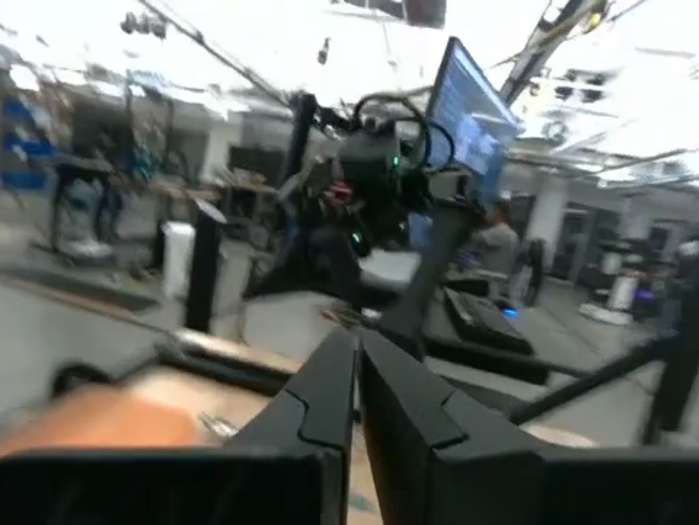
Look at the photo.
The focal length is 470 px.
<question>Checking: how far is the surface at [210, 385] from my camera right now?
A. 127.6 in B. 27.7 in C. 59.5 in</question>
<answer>B</answer>
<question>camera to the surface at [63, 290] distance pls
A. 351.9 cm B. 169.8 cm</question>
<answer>A</answer>
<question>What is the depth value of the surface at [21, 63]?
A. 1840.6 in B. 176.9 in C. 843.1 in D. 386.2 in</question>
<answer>B</answer>
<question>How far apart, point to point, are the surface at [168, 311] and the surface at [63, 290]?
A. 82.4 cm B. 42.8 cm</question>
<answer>A</answer>
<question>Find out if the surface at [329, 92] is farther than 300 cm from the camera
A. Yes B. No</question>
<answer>A</answer>
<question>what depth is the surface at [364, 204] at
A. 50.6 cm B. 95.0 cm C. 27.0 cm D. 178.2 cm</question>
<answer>A</answer>
